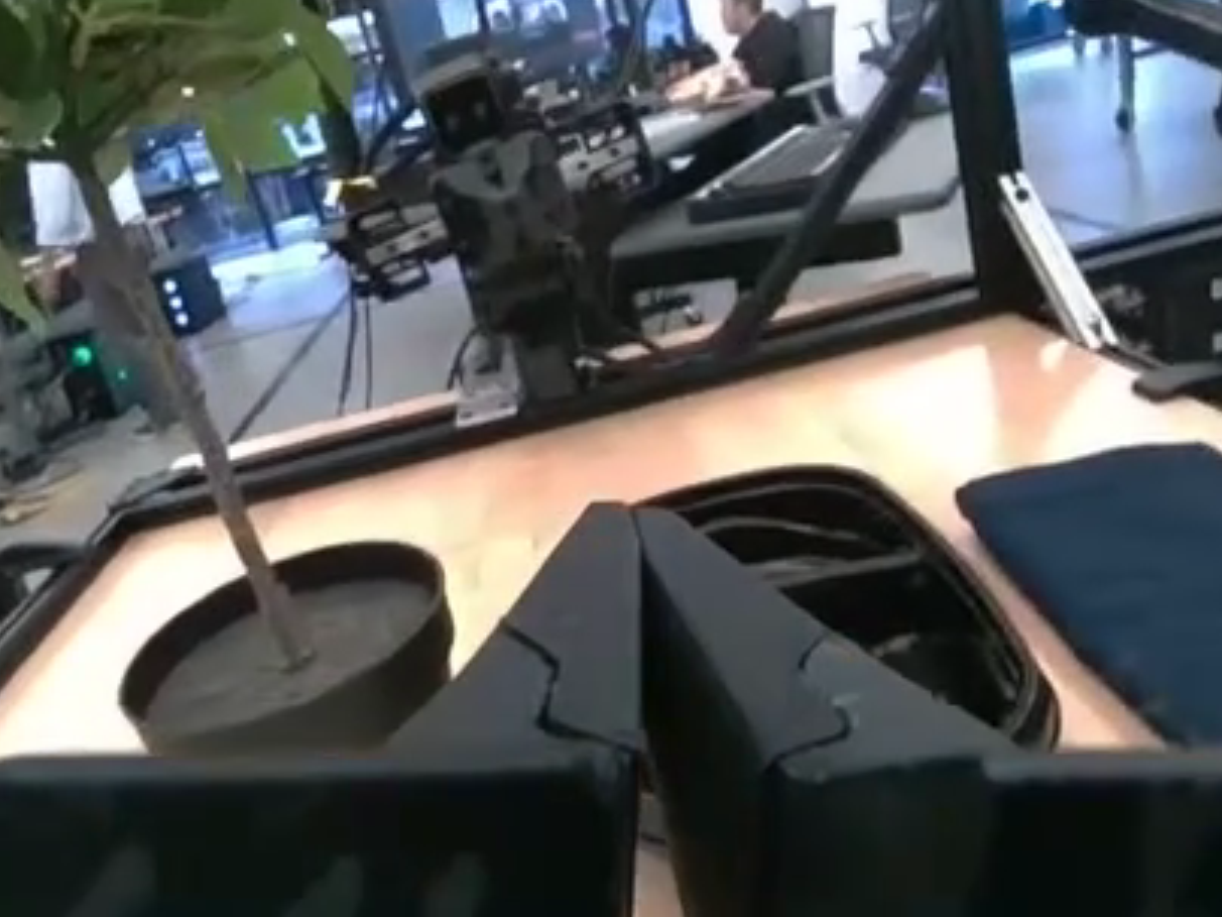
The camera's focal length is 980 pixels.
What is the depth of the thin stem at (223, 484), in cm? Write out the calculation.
Real span ≈ 19.1 cm
Opposite edges: (72, 153), (305, 663)
Apparent span = sqrt((305 - 72)^2 + (663 - 153)^2) = 561 px
Distance = focal length * real span / apparent span = 980 * 19.1 / 561 = 33.4 cm
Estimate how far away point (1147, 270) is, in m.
0.75
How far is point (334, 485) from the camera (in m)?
0.79
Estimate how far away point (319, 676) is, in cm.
34.1
